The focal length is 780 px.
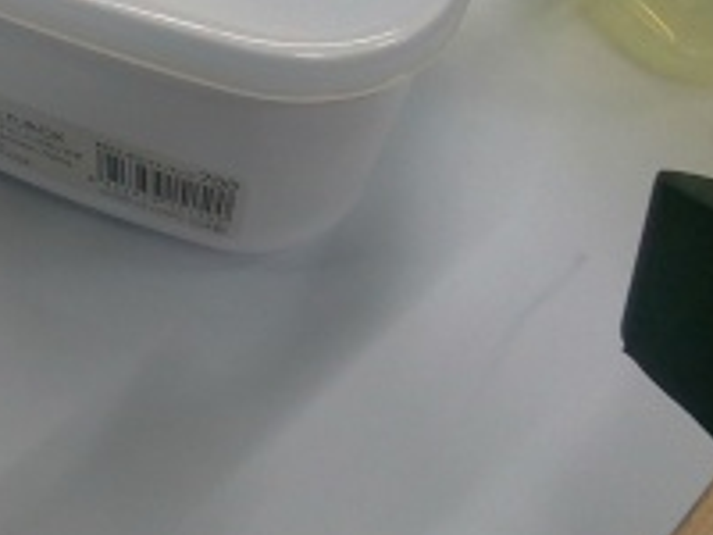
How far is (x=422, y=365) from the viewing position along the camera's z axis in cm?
15.7

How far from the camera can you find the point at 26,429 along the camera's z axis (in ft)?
0.428

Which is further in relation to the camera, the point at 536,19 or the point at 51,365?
the point at 536,19

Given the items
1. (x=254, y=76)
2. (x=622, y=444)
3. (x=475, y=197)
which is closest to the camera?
(x=254, y=76)

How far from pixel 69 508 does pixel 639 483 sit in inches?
4.08

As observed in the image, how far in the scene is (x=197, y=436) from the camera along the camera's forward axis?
138 mm

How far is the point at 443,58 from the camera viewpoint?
0.664 feet

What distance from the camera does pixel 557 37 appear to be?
0.711ft

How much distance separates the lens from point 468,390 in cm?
15.6

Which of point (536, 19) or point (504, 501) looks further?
point (536, 19)

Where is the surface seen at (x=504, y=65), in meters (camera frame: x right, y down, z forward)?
(0.037, -0.052, 0.206)

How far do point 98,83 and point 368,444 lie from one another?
0.080 metres

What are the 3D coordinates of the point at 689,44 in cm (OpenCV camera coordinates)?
(9.1, -6.2, 22.8)

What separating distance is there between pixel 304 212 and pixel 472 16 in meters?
0.099

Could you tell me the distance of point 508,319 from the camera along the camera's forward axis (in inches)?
6.57

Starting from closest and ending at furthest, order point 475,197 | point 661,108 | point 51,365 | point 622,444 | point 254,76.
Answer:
point 254,76
point 51,365
point 622,444
point 475,197
point 661,108

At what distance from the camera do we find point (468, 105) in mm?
196

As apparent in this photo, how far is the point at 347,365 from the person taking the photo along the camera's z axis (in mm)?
152

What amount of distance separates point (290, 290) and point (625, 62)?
4.72 inches

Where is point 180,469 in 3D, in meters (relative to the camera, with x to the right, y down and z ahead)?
(-0.031, 0.035, 0.135)

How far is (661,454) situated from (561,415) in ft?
0.064

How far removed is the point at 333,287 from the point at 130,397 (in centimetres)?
4.7

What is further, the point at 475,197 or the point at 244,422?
the point at 475,197
